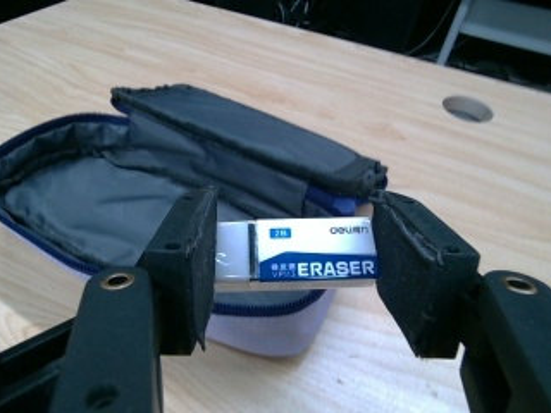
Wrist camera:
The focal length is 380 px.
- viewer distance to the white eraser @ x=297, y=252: 10 centimeters.
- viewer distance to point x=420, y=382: 19 centimeters.
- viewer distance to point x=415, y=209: 9 centimeters.
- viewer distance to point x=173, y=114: 27 centimeters.
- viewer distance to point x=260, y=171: 24 centimeters.
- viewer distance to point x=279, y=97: 37 centimeters.
